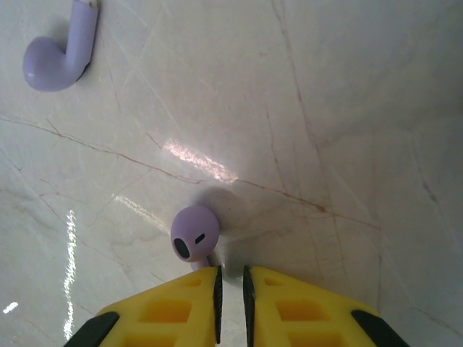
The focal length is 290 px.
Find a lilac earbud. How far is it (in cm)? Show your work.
Pixel: (51, 70)
Opposite edges: (30, 85), (97, 19)
Span in pixels = √((97 - 30)² + (85 - 19)²) = 94 px
Real span ≈ 2.8 cm
Depth = focal length × real span / span in pixels = 290 × 2.8 / 94 = 8.6 cm
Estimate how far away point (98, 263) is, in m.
0.128
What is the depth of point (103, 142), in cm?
9.7
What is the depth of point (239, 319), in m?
0.102
